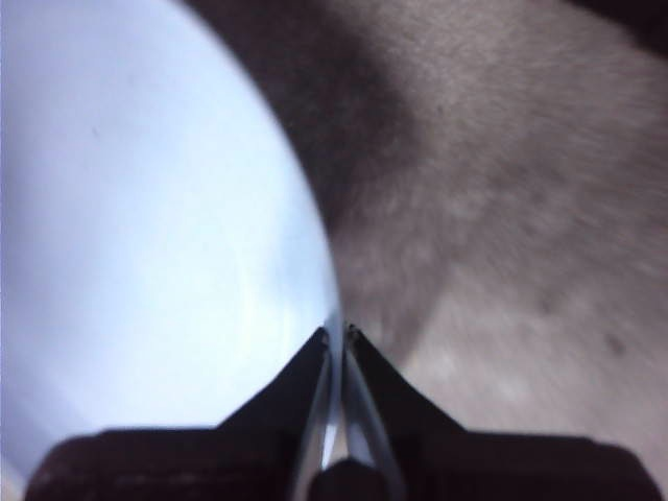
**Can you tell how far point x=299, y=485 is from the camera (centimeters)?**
Point x=299, y=485 sits about 7.8 centimeters away.

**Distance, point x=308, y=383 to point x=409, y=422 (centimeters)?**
Around 2.3 centimeters.

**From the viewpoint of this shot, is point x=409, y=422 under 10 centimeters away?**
Yes

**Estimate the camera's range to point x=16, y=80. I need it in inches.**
Around 6.4 inches.

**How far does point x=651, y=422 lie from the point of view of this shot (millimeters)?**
Somewhere near 153 millimeters.

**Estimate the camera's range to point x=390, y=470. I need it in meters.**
It's roughly 0.074 meters from the lens.

